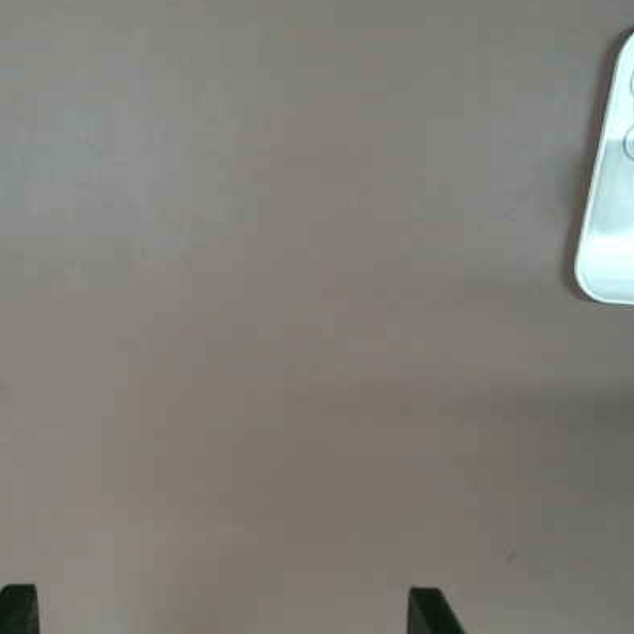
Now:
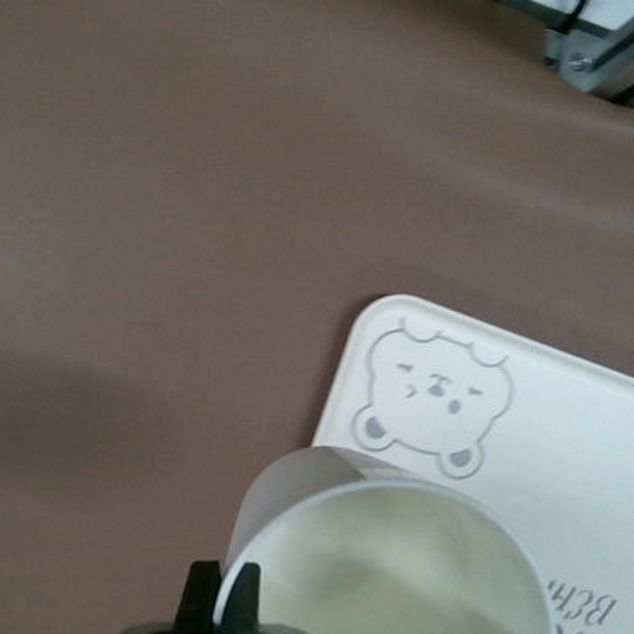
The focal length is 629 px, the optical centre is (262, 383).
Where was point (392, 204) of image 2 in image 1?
out of view
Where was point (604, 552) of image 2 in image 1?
out of view
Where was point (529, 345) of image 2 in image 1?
out of view
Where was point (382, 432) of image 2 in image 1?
out of view
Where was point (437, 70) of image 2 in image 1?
out of view
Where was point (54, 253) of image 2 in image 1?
[368, 66]
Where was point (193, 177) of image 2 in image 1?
out of view
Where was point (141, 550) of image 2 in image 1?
[472, 280]
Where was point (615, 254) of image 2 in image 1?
out of view
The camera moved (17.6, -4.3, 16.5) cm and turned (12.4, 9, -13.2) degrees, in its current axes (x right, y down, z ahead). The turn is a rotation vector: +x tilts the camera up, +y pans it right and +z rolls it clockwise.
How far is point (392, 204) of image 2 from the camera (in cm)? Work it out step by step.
Same point in image 1: out of view, so can't triangulate
Estimated depth ≈ 41.0 cm
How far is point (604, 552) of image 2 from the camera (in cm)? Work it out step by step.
Same point in image 1: out of view, so can't triangulate
Estimated depth ≈ 43.3 cm
